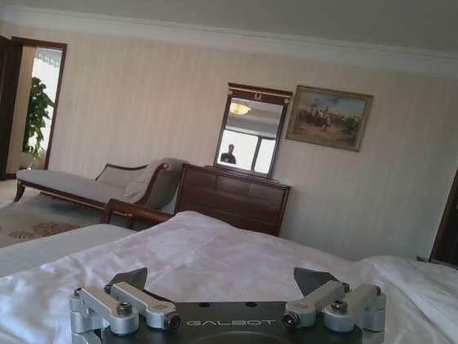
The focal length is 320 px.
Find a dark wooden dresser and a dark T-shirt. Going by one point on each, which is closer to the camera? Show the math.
Dark wooden dresser: at (248, 202), depth ≈ 322.8 cm
Dark T-shirt: at (227, 157), depth ≈ 369.0 cm
Compare the depths: 322.8 < 369.0
Answer: dark wooden dresser
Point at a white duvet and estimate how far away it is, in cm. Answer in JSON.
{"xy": [5, 330], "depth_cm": 49.8}
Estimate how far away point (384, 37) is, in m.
3.048
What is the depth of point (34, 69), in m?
4.594
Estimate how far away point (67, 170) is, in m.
4.251
